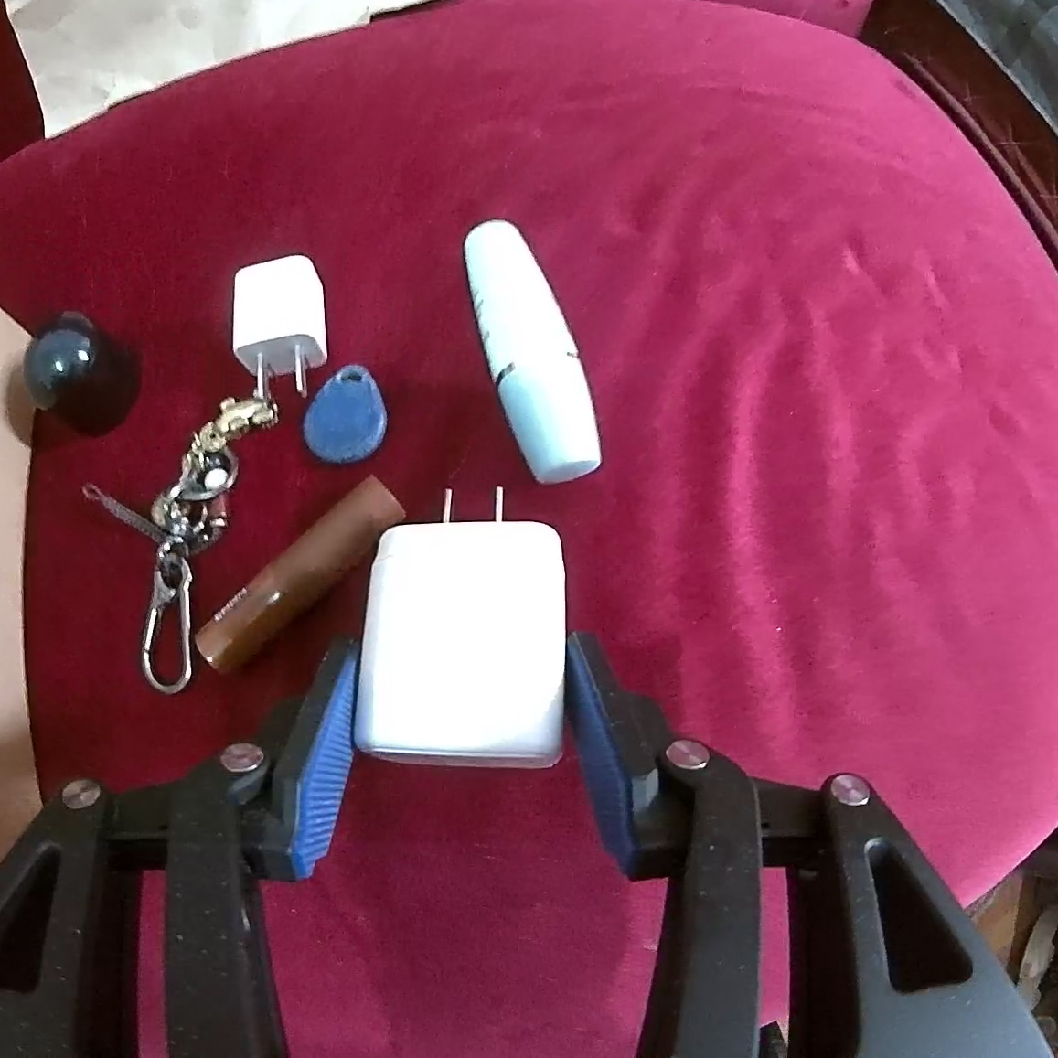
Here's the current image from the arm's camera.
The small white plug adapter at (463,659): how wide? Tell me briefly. To grasp the small white plug adapter at (463,659), the gripper must open about 3.9 centimetres.
